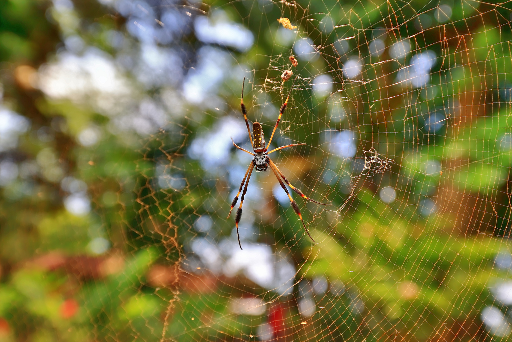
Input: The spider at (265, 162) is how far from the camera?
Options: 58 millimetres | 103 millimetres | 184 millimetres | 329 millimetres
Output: 184 millimetres
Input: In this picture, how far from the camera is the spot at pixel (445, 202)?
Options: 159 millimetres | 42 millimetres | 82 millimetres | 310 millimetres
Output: 159 millimetres
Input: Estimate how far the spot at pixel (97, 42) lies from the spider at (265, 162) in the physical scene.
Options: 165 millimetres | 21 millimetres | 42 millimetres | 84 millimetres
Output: 165 millimetres
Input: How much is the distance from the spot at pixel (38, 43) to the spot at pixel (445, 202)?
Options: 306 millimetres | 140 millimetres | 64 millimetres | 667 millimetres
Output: 306 millimetres
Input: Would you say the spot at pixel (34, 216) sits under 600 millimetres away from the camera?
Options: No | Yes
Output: Yes
